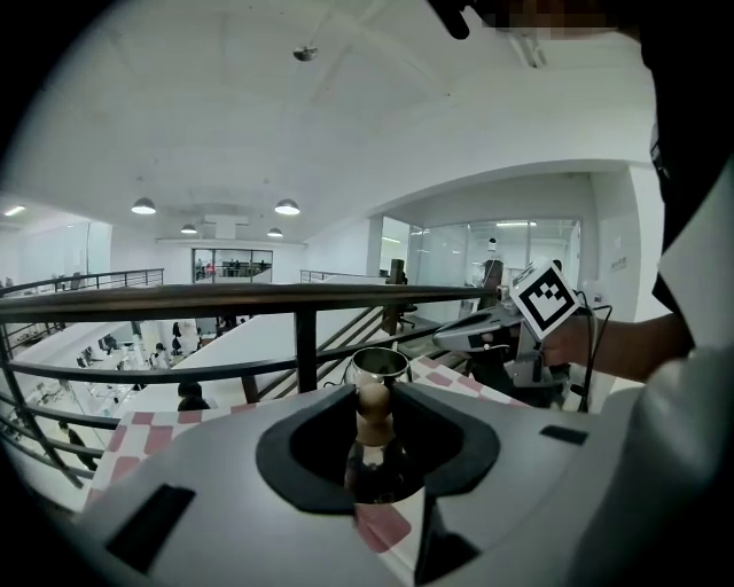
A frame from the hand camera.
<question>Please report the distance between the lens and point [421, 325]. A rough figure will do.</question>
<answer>3.6 m.</answer>
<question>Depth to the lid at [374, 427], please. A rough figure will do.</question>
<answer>0.1 m.</answer>
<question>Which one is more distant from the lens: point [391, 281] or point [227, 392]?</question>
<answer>Point [391, 281].</answer>
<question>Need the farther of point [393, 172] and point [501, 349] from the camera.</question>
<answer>Point [393, 172].</answer>
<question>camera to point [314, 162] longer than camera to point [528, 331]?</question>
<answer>Yes.</answer>
